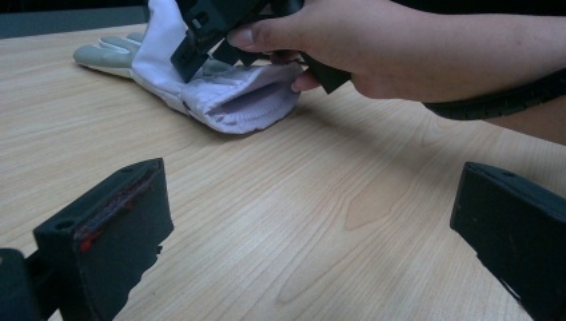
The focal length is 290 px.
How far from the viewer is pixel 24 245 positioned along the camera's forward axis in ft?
0.457

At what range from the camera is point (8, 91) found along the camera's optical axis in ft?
0.846

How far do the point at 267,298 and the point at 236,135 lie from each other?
0.137 meters

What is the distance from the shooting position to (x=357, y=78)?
8.13 inches

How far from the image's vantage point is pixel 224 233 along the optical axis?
0.156 metres

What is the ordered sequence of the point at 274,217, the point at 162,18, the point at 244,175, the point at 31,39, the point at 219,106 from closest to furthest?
the point at 274,217, the point at 244,175, the point at 219,106, the point at 162,18, the point at 31,39

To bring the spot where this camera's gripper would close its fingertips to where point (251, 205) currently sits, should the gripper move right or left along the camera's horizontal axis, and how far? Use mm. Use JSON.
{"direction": "left", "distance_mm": 29}

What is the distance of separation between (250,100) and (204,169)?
7.5 cm

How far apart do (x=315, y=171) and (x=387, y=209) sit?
0.178ft

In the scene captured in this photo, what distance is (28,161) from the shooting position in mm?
187

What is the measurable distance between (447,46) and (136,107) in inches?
9.54

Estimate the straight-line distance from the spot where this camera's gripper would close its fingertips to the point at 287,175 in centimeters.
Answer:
8.7

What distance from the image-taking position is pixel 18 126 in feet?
0.713

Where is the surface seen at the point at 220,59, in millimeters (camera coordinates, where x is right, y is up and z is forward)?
(-62, 101, 288)

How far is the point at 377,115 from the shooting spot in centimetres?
28.6

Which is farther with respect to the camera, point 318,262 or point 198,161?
point 198,161

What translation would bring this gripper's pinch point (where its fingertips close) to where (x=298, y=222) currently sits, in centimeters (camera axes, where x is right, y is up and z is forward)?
(-0.1, -2.8, 5.4)

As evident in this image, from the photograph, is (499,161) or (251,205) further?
(499,161)

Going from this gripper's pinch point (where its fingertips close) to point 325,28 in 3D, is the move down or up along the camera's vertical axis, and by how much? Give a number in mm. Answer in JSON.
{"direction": "up", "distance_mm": 92}

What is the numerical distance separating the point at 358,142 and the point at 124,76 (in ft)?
0.789

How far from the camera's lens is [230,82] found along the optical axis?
22.9cm

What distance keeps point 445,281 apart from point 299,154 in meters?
0.123

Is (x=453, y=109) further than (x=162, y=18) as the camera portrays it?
No

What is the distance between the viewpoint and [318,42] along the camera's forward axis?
0.191 m

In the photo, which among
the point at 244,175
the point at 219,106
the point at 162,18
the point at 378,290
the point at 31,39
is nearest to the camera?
the point at 378,290

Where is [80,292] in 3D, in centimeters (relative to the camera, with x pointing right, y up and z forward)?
(-4.0, -2.6, 5.7)

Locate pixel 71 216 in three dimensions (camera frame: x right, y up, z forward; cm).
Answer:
(-4.3, -1.1, 5.9)
